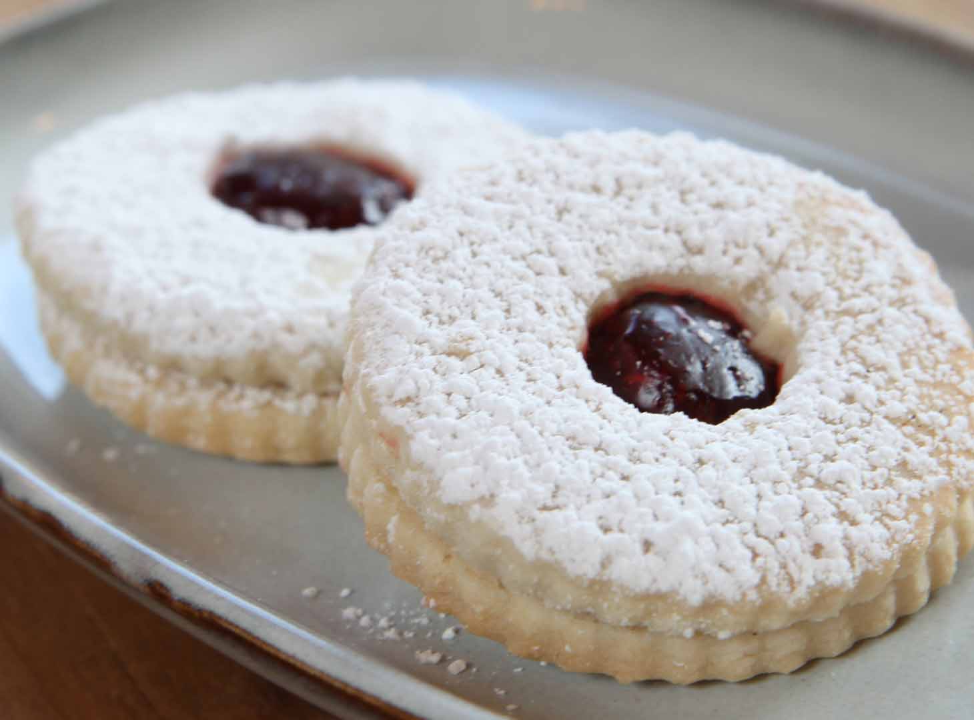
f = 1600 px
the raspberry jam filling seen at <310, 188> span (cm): 2.6
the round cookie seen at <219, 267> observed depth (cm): 19.4
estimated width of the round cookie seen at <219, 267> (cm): 5.9
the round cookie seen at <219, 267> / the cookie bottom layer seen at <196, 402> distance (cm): 1.7
